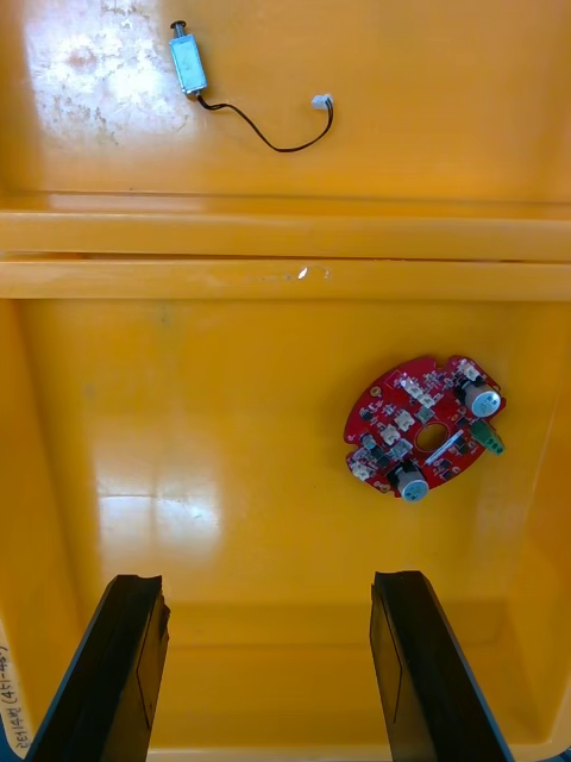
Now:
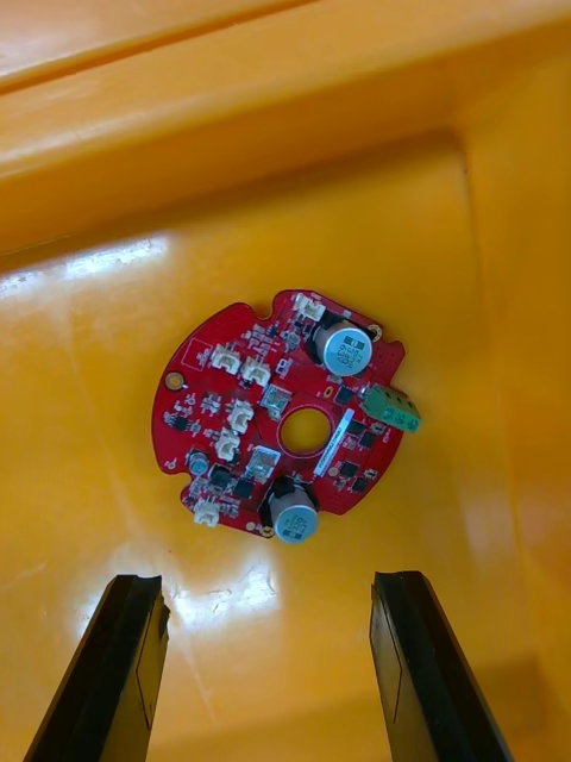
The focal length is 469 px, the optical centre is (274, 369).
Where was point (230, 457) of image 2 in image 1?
[390, 443]
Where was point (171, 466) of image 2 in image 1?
[351, 439]
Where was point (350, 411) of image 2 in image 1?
[461, 431]
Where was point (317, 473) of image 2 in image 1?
[427, 462]
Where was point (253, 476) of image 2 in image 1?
[392, 455]
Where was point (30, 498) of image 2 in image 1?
[241, 433]
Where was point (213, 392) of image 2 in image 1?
[393, 402]
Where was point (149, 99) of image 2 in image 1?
[481, 284]
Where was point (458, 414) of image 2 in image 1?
[518, 448]
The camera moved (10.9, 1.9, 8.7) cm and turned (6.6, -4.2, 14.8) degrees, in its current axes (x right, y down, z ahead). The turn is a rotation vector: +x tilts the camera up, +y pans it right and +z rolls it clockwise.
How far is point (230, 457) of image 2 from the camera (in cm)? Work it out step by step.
In image 1: (390, 443)
Lens distortion: small
With the camera's turn undone = (390, 443) rotated by (-6.6, 4.2, -14.8) degrees = (453, 463)
Shift in x = 453 - 230 = 223 px
Pixels from centre = 453 - 274 = 179 px
Depth = (focal length · move right - pixels from centre · move ahead) / shift = (469 · 10.9 - 179 · 8.7) / 223 = (5112.1 - 1557.3) / 223 = 3554.8 / 223 = 15.9 cm
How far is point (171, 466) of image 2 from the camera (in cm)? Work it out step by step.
In image 1: (351, 439)
Lens distortion: small
With the camera's turn undone = (351, 439) rotated by (-6.6, 4.2, -14.8) degrees = (412, 469)
Shift in x = 412 - 171 = 241 px
Pixels from centre = 412 - 274 = 138 px
Depth = (focal length · move right - pixels from centre · move ahead) / shift = (469 · 10.9 - 138 · 8.7) / 241 = (5112.1 - 1200.6) / 241 = 3911.5 / 241 = 16.2 cm
